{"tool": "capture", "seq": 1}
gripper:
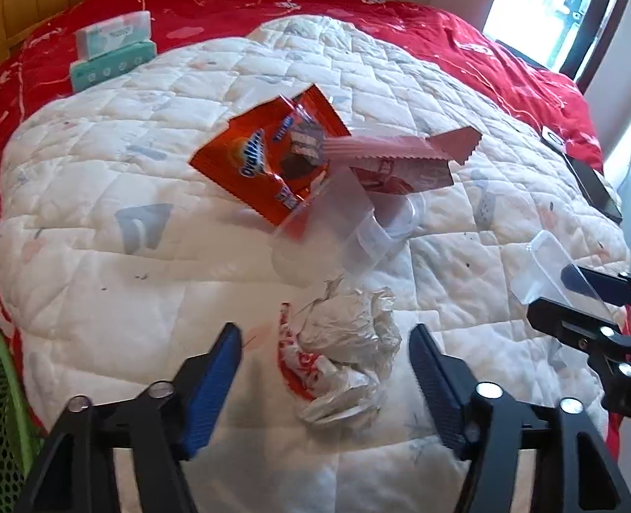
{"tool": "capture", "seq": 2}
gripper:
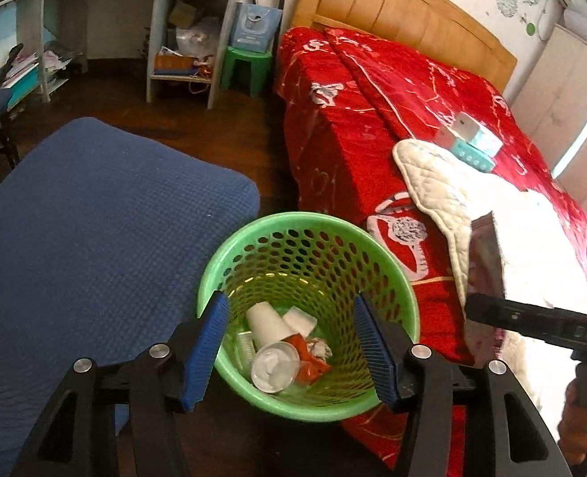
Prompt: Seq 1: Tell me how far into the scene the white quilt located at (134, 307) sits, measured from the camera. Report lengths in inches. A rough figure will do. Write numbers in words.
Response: Six inches

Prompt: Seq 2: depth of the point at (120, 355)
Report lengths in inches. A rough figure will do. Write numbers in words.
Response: Eight inches

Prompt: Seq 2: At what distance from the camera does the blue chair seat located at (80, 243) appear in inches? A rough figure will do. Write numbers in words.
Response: Ten inches

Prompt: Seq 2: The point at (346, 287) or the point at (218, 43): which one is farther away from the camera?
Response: The point at (218, 43)

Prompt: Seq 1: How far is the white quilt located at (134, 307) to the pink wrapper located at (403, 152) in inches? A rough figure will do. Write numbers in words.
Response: Six inches

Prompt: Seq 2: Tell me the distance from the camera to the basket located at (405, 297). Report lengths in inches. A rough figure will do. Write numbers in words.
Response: Thirteen inches

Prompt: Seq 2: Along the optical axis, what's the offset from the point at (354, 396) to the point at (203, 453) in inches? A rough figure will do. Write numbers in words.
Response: Eight inches

